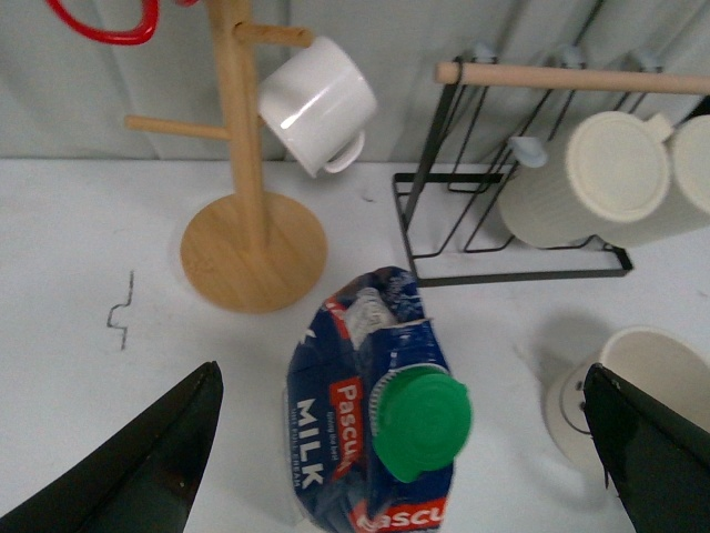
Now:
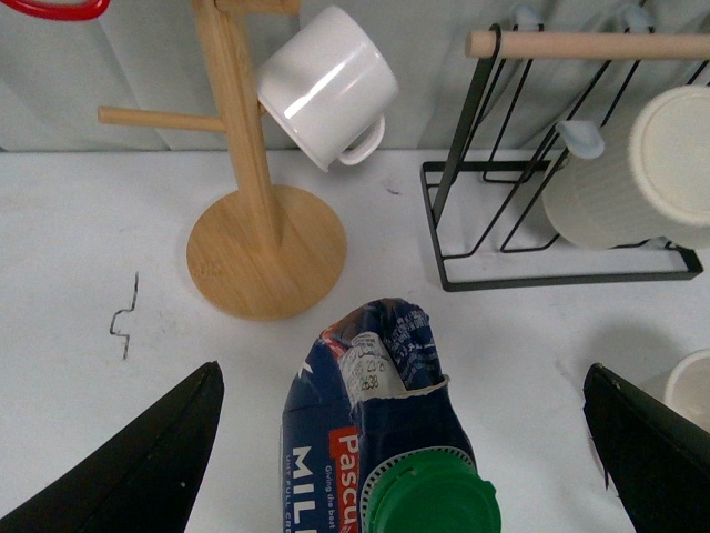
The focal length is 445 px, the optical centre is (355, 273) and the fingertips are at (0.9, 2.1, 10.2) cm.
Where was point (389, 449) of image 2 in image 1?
[391, 365]
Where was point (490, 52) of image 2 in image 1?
[454, 80]
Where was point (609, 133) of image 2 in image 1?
[550, 147]
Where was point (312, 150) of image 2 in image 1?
[303, 157]
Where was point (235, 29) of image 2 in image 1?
[247, 54]
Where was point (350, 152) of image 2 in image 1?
[332, 162]
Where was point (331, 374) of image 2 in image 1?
[331, 336]
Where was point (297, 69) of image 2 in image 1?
[293, 88]
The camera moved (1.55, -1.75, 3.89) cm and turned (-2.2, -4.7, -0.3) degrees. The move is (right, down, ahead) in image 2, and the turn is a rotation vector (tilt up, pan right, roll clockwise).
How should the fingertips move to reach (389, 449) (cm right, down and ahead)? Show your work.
Same point in image 1: (391, 365)
Lens distortion: small
With the camera's turn undone = (391, 365) rotated by (2.2, 4.7, 0.3) degrees = (427, 348)
Shift in y = 348 − 449 = -101 px
Pixels from centre = 348 − 273 = 75 px
Depth = (focal length × move down − pixels from centre × move ahead) ÷ shift = (445 × (-1.75) − 75 × 3.89) ÷ (-101) = (-778.75 − 291.75) ÷ (-101) = -1070.5 ÷ (-101) = 10.6 cm
Right of the camera = (x − centre x) × depth ÷ focal length = (389 − 355) × 10.6 ÷ 445 = 0.8 cm
Down from the camera = (y − centre y) × depth ÷ focal length = (449 − 273) × 10.6 ÷ 445 = 4.2 cm
Offset = (right, down, depth) − fingertips = (0.8, 4.2, 10.6) − (0.9, 2.1, 10.2) = (-0.1, 2.1, 0.4) cm
If I closed now, would that point be between the fingertips? no
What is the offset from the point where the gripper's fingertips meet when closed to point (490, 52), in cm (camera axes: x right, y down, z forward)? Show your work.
Same point in image 1: (454, 80)
Lens distortion: small
With the camera's turn undone = (454, 80) rotated by (2.2, 4.7, 0.3) degrees = (496, 55)
Shift in x = 496 − 490 = 6 px, too small to triangulate
Estimated depth ≈ 24.3 cm
Right of the camera ≈ 7.5 cm
Down from the camera ≈ -12.2 cm
Offset = (right, down, depth) − fingertips = (7.5, -12.2, 24.3) − (0.9, 2.1, 10.2) = (6.6, -14.3, 14.1) cm
If I closed now, would that point be between the fingertips? no
